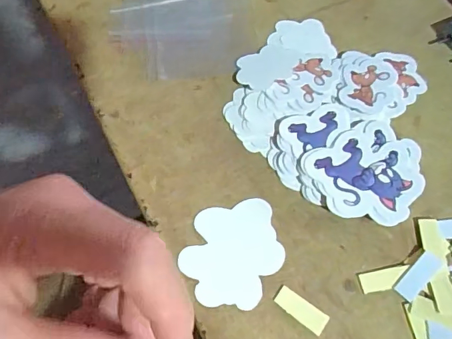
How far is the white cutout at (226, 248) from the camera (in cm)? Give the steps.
Endpoints: (246, 199), (246, 310)
Physical span ≈ 6.1 cm
Span in pixels = 310 - 199 = 111 px
Focal length ≈ 460 px
Depth = focal length × physical span / span in pixels = 460 × 6.1 / 111 = 25.3 cm
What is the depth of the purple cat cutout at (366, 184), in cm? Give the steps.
Endpoints: (307, 177), (424, 177)
Physical span ≈ 6.7 cm
Span in pixels = 424 - 307 = 117 px
Depth = focal length × physical span / span in pixels = 460 × 6.7 / 117 = 26.3 cm
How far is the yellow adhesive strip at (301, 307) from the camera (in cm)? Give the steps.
Endpoints: (276, 294), (324, 328)
Physical span ≈ 3.1 cm
Span in pixels = √((324 - 276)² + (328 - 294)²) = 59 px
Depth = focal length × physical span / span in pixels = 460 × 3.1 / 59 = 24.2 cm
